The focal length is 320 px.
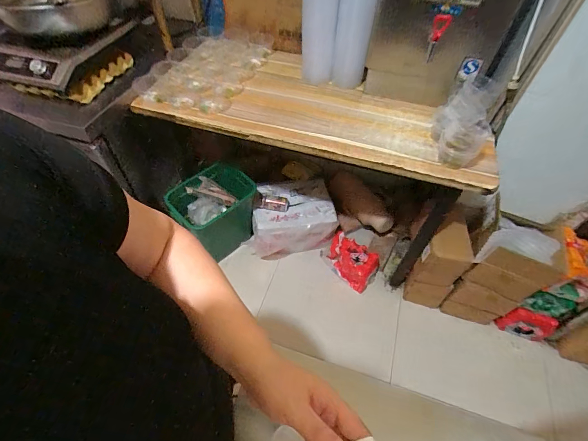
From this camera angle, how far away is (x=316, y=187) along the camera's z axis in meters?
1.495

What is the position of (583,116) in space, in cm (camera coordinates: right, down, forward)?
(89.0, -32.0, 99.7)

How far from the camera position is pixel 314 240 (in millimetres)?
1512

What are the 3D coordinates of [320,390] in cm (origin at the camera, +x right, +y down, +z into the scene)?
(2.4, 15.9, 30.1)

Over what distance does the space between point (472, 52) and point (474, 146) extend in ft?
1.039

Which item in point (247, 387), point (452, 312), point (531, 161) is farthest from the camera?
point (452, 312)

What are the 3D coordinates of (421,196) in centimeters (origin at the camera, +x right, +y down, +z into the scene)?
(55.5, -10.7, 140.9)

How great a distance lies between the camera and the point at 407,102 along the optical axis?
3.649 ft

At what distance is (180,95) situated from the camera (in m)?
1.091

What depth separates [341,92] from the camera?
3.789 feet

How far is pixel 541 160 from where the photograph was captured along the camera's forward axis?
44.07 inches

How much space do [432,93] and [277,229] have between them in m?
0.773

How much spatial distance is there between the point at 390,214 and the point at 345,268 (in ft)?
1.107

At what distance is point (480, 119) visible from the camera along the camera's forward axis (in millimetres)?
893

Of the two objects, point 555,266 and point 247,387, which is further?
point 555,266

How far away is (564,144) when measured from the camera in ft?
3.484

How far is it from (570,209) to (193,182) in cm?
139.2

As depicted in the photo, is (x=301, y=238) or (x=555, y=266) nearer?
(x=555, y=266)

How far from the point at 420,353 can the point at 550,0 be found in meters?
1.236

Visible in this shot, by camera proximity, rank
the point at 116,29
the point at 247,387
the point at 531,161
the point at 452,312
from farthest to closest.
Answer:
the point at 452,312
the point at 531,161
the point at 116,29
the point at 247,387

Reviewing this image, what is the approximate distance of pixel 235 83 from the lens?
3.742 ft

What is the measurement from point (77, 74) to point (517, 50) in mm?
1287

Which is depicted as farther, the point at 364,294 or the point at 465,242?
the point at 364,294
